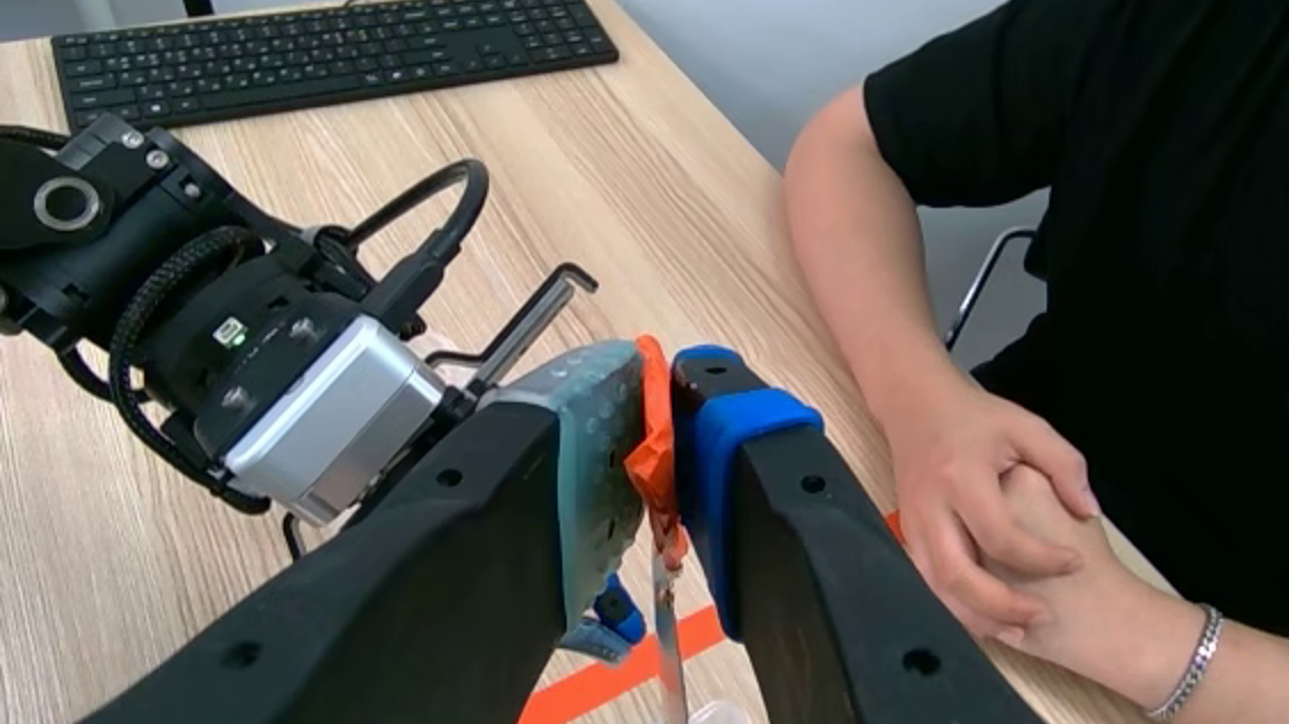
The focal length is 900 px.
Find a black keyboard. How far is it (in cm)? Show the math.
Location: (323, 44)
Edge pixels: (58, 88), (601, 24)
Span in the image = √((601 − 58)² + (88 − 24)²) = 547 px
Real span ≈ 41.5 cm
Distance = focal length × real span ÷ span in the image = 900 × 41.5 ÷ 547 = 68.3 cm
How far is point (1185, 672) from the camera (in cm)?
43.1
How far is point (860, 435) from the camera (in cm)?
56.2
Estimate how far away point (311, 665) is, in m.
0.061
